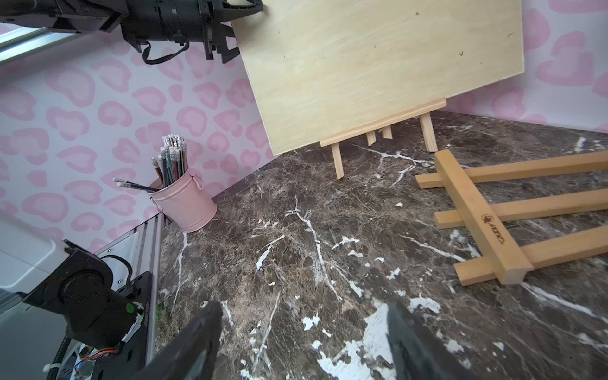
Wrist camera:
**Question:** How far up or down in the gripper frame must the TCP shift to be aligned with the top board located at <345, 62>? No need to be exact.
**Answer:** Approximately 110 millimeters up.

**Question:** If the gripper were to line up with the easel located at <507, 260>, would it shift left or right?
**Answer:** Confirmed: right.

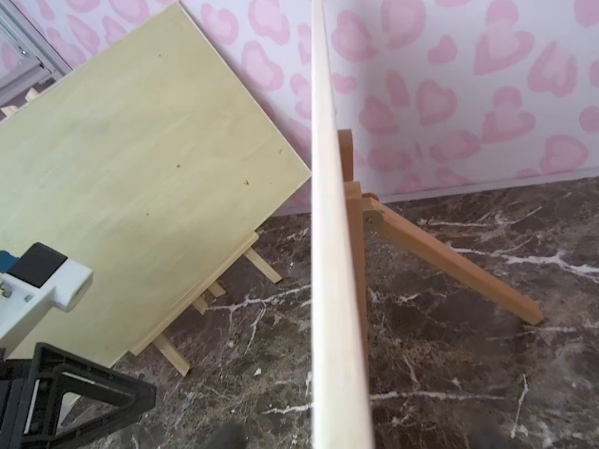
**Question:** If the gripper were to line up with the small brown easel located at <428, 245>, would it shift left or right?
**Answer:** Confirmed: right.

